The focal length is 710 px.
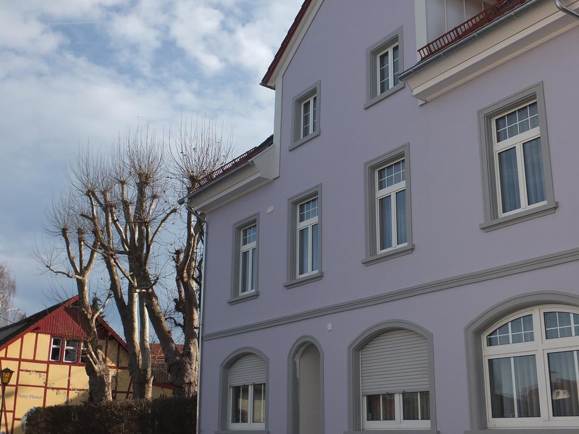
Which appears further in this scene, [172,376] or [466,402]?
[172,376]

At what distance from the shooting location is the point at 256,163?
51.2ft

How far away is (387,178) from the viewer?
12.7m

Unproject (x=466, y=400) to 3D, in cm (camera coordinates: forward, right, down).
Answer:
(999, 249, 259)

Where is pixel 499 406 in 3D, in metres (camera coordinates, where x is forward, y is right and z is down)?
(9.76, 2.89, 2.61)

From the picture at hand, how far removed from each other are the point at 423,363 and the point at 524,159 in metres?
3.49

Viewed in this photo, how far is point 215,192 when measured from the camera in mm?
17391

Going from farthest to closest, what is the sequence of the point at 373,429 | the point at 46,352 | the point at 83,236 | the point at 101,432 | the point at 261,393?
the point at 46,352 → the point at 83,236 → the point at 101,432 → the point at 261,393 → the point at 373,429

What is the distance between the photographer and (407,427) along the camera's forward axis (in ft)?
36.6

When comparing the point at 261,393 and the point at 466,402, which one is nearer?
the point at 466,402

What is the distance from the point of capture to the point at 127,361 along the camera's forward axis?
35844 mm

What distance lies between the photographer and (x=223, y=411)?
1573 centimetres

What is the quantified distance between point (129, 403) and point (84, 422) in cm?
232

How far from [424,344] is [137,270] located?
471 inches

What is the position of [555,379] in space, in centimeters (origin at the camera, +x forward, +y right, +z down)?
(915, 343, 209)

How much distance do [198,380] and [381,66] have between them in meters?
8.97

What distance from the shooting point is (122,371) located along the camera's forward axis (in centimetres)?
3519

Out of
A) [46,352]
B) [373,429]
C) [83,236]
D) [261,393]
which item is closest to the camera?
[373,429]

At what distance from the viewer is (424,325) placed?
11.1m

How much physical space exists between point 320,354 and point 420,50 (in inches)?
226

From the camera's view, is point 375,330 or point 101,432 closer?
point 375,330

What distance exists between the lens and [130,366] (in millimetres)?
21641

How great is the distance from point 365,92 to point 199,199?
619cm
